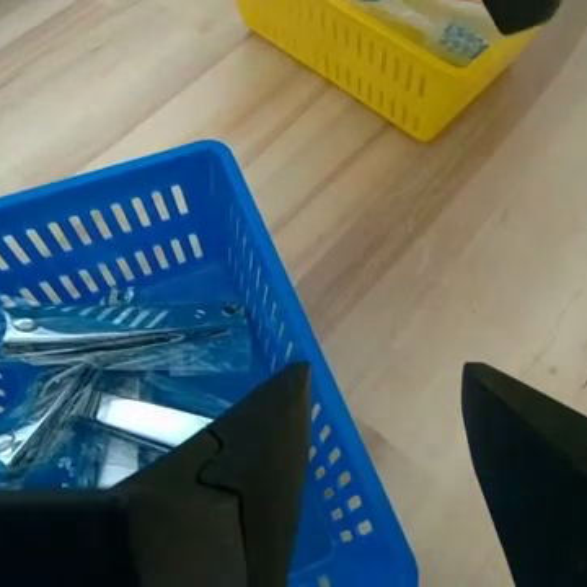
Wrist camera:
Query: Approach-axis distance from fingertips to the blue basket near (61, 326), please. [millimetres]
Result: Roughly 66 mm ahead of the tips.
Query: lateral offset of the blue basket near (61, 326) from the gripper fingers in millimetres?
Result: That's 105 mm to the left.
